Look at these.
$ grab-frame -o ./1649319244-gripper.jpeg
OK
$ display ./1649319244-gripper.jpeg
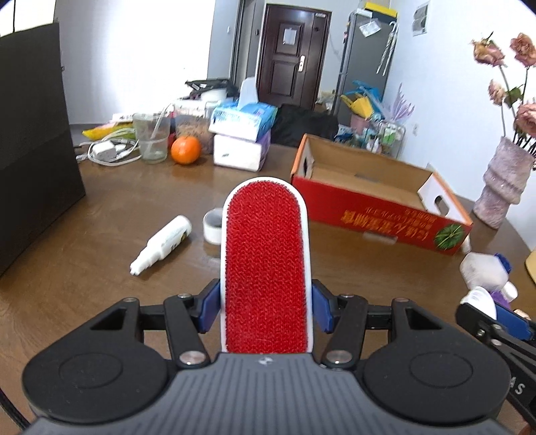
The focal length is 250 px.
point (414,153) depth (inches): 61
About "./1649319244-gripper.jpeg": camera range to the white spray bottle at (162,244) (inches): 11
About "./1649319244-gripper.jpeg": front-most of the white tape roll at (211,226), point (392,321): point (392,321)
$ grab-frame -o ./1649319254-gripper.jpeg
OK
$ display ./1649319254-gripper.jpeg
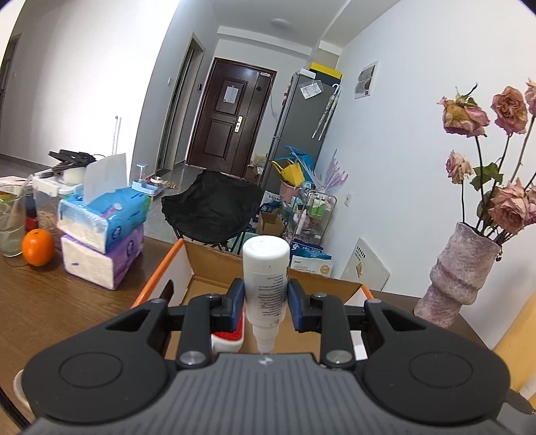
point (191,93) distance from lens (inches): 135
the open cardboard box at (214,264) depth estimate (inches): 15
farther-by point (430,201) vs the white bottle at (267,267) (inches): 30
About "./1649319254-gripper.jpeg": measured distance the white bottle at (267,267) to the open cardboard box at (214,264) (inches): 11
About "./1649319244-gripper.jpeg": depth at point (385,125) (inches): 67
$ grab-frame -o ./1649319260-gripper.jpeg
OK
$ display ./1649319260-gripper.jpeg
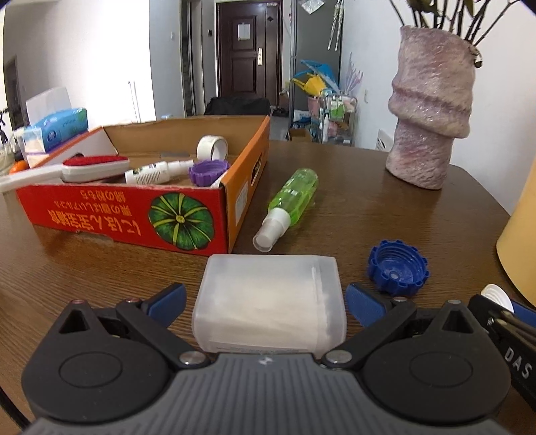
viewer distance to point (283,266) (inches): 6
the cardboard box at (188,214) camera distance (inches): 7
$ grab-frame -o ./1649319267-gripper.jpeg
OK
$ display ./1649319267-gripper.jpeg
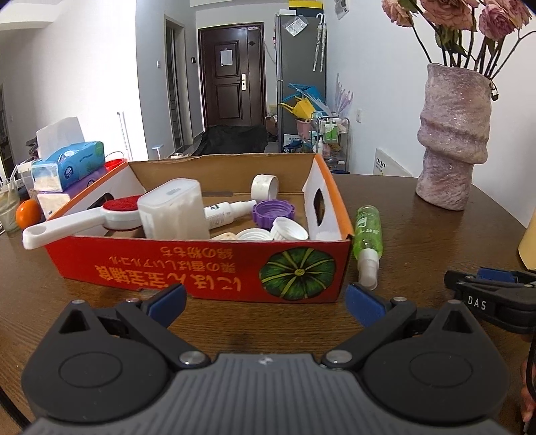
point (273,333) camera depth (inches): 7
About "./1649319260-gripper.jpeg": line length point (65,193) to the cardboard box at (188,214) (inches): 6
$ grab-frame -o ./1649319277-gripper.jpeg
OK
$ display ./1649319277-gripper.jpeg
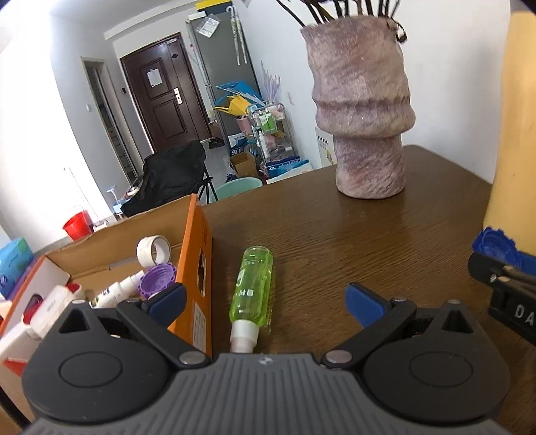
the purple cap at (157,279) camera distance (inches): 10
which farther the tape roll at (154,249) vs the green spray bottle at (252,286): tape roll
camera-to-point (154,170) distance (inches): 58
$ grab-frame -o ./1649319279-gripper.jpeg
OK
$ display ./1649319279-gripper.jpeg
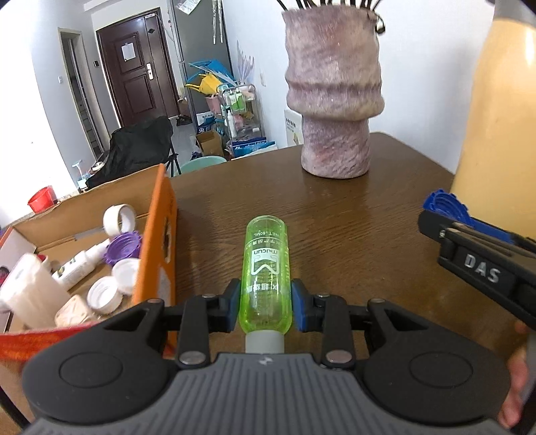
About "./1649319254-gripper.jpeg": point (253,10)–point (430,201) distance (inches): 133
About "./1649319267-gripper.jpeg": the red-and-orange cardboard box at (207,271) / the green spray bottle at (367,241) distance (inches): 6
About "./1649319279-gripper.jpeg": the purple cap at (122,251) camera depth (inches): 10
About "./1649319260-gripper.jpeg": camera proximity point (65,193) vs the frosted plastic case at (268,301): frosted plastic case at (268,301)
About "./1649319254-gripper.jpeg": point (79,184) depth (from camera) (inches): 12
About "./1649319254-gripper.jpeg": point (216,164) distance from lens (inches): 173
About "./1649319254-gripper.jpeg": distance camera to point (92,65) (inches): 70
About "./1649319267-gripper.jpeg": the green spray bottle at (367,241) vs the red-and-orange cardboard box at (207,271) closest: red-and-orange cardboard box
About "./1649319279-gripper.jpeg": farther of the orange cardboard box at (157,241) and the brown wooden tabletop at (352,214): brown wooden tabletop
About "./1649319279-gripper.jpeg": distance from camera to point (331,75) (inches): 9
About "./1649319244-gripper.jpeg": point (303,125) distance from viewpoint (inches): 65
